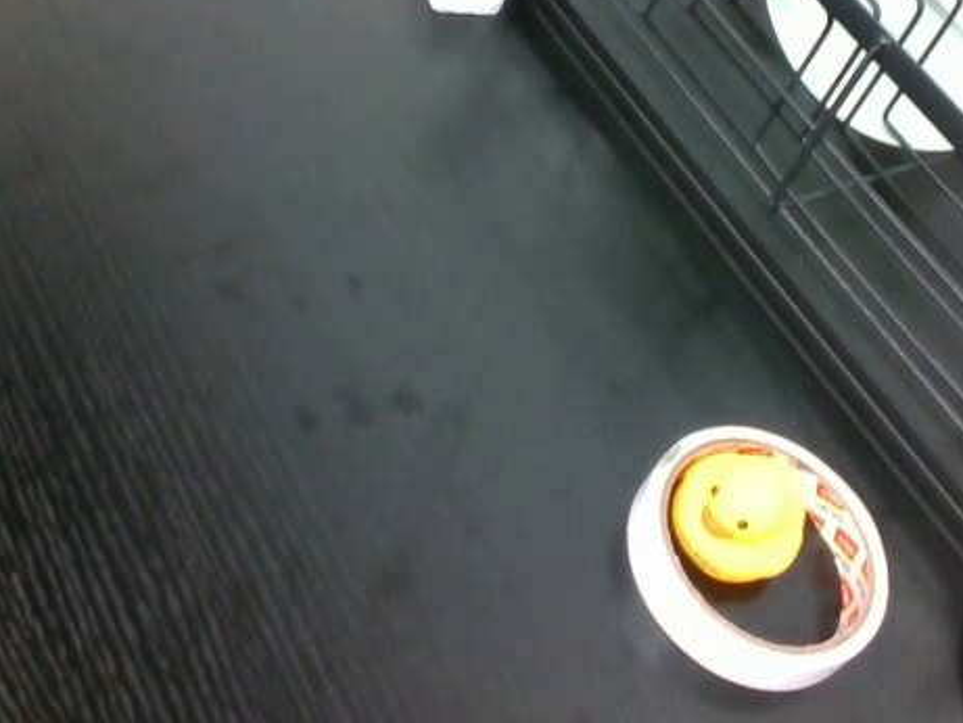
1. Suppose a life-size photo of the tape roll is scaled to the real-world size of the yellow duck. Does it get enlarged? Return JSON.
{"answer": "no"}
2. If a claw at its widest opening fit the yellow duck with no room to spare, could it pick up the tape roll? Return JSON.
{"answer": "no"}
